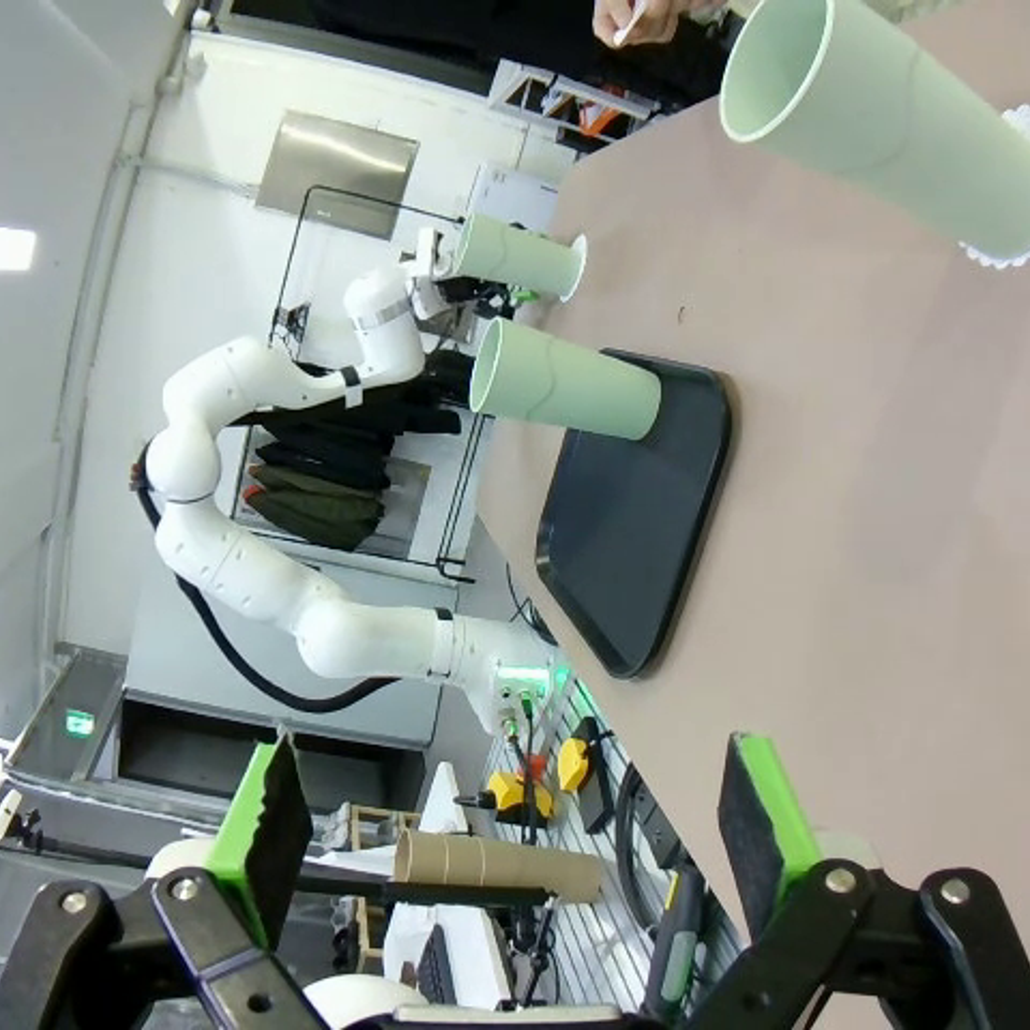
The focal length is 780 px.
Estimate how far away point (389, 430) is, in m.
4.31
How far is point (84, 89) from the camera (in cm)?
291.6
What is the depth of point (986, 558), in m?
0.31
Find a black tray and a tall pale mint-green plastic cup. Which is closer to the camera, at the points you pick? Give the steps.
Black tray: pixel (625, 516), depth ≈ 70.4 cm
Tall pale mint-green plastic cup: pixel (829, 86), depth ≈ 24.2 cm
Depths: 24.2 < 70.4
Closer: tall pale mint-green plastic cup
